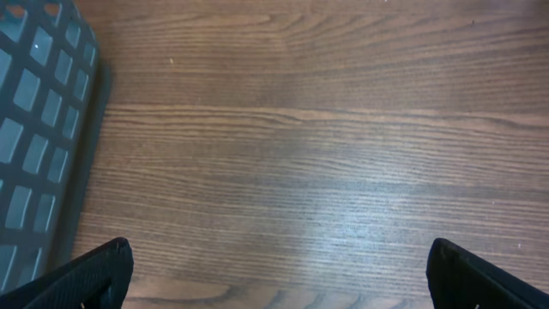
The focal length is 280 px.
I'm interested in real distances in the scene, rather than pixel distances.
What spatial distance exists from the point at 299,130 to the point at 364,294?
14.7 centimetres

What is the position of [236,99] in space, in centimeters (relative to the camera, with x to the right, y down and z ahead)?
(-4.0, -5.6, 27.8)

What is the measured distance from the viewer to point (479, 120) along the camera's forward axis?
0.832 ft

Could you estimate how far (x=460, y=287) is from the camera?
0.071 m

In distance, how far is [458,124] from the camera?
0.833 ft

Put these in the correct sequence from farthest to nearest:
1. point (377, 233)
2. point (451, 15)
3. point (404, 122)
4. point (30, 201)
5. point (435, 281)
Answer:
1. point (451, 15)
2. point (404, 122)
3. point (377, 233)
4. point (30, 201)
5. point (435, 281)

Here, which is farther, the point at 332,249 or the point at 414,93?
the point at 414,93

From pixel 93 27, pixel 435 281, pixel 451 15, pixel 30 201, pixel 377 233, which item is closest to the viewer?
pixel 435 281

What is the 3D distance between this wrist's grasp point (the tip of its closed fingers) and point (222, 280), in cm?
14.8

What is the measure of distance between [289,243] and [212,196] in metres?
0.078

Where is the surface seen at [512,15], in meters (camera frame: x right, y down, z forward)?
(0.252, -0.150, 0.294)

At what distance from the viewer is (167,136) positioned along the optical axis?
0.269 metres

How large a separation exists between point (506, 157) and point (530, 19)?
16.7 cm

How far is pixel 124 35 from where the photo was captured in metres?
0.319

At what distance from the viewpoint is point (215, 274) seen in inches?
8.77

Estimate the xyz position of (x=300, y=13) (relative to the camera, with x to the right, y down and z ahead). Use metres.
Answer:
(0.028, -0.161, 0.313)

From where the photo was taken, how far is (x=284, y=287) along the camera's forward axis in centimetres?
21.6

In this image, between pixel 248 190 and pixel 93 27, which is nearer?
pixel 248 190

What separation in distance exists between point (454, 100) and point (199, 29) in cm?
27.7

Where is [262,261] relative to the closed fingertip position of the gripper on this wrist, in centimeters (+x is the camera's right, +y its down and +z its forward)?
(-1.0, 5.1, 12.8)

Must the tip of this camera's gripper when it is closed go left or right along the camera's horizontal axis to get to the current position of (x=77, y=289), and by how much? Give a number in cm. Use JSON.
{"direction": "left", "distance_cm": 4.9}

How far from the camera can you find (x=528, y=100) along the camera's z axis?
0.258m

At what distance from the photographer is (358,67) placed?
283 mm

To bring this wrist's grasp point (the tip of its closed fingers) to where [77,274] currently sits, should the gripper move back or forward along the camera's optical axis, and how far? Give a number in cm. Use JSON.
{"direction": "back", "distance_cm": 2.5}

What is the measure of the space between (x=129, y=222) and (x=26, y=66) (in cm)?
13.7

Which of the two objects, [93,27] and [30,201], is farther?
[93,27]

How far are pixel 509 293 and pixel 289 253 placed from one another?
176 millimetres
